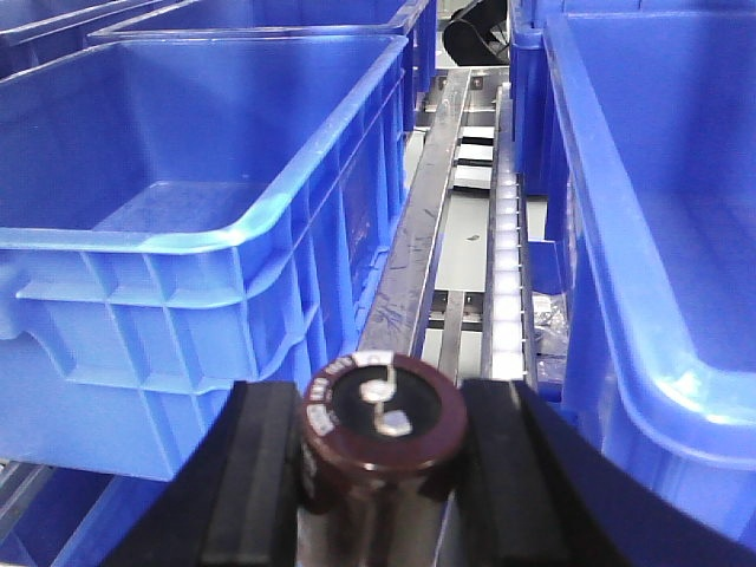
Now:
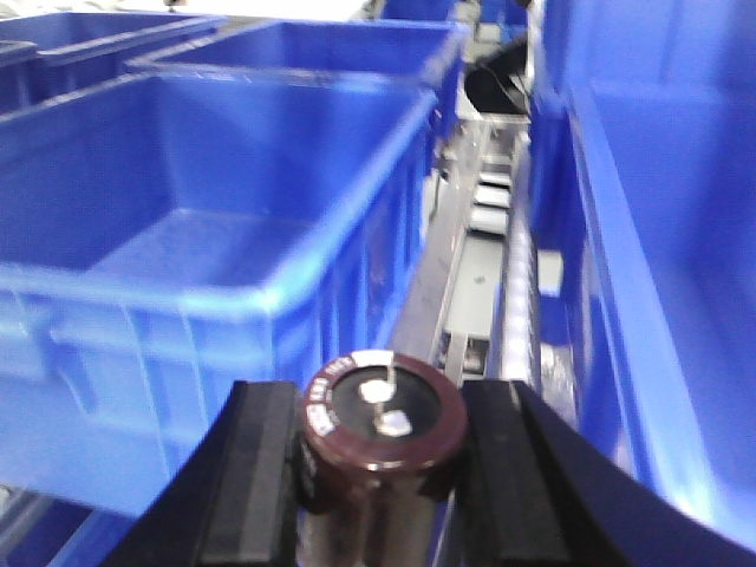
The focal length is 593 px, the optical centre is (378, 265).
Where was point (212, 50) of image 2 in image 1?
[177, 15]
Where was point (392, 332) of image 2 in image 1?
[380, 283]
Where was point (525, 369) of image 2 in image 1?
[517, 309]
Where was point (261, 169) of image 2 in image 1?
[237, 133]
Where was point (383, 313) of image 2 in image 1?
[369, 265]
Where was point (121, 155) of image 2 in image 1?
[90, 127]
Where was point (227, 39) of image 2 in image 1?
[193, 4]
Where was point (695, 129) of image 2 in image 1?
[675, 51]
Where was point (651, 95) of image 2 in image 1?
[628, 19]
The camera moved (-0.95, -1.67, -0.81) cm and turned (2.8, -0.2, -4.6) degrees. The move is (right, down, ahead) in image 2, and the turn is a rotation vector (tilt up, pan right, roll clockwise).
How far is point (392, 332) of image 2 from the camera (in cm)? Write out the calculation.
Same point in image 1: (380, 283)
Lens distortion: small
Without the rotation = (380, 283) rotated by (-2.8, 0.2, 4.6) degrees = (379, 312)
Parallax in y = 312 − 332 = -20 px
Pixels from centre = 312 − 265 = 47 px
Depth = (focal length × move down − pixels from centre × move ahead) ÷ parallax = (593 × (-1.67) − 47 × (-0.81)) ÷ (-20) = (-990.31 − (-38.07)) ÷ (-20) = -952.24 ÷ (-20) = 47.6 cm
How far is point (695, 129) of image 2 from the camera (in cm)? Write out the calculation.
Same point in image 1: (675, 51)
Lens distortion: small
Without the rotation = (675, 51) rotated by (-2.8, 0.2, 4.6) degrees = (688, 107)
Parallax in y = 107 − 129 = -22 px
Pixels from centre = 107 − 265 = -158 px
Depth = (focal length × move down − pixels from centre × move ahead) ÷ parallax = (593 × (-1.67) − (-158) × (-0.81)) ÷ (-22) = (-990.31 − 127.98) ÷ (-22) = -1118.29 ÷ (-22) = 50.8 cm
